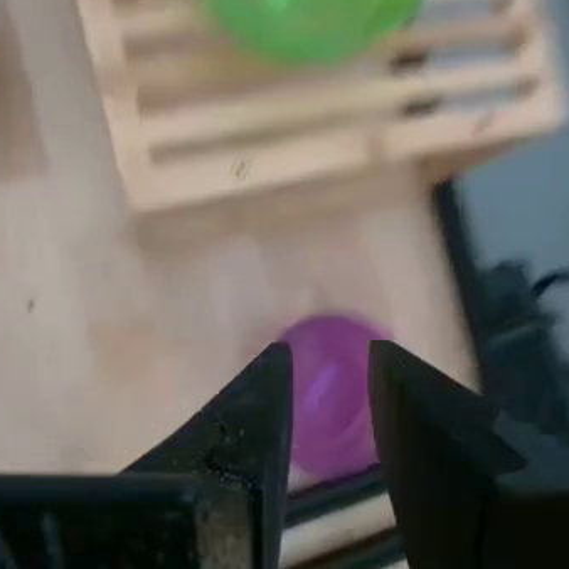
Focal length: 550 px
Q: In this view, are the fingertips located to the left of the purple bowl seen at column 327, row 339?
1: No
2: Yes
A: 2: Yes
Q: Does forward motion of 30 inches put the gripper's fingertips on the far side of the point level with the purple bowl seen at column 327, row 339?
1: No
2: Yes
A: 2: Yes
